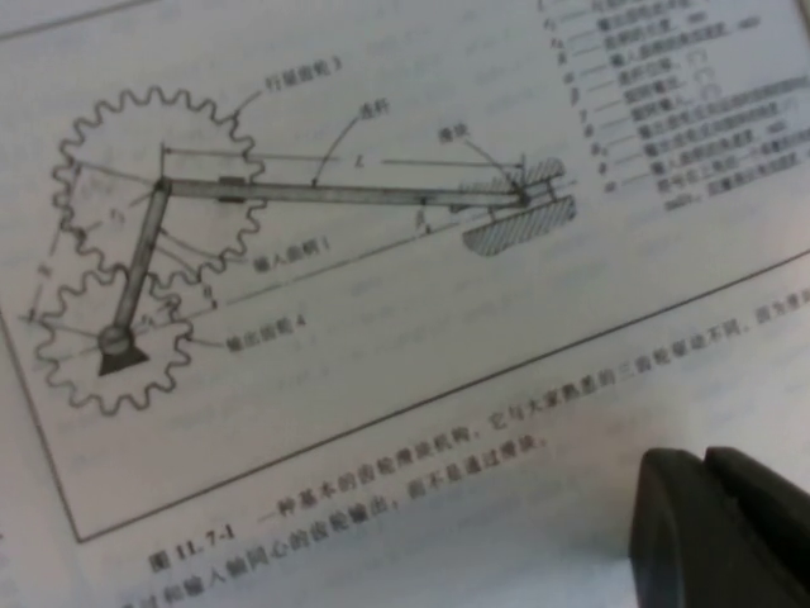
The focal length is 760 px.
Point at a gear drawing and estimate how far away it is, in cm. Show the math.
Location: (77, 342)
Endpoints: (48, 339), (182, 345)
Apparent span = sqrt((182 - 48)**2 + (345 - 339)**2) = 134 px
Real span ~ 2.0 cm
Depth = focal length * real span / apparent span = 760 * 2.0 / 134 = 11.3 cm
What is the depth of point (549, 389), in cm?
12.7
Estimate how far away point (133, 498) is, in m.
0.115
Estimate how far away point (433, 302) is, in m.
0.125
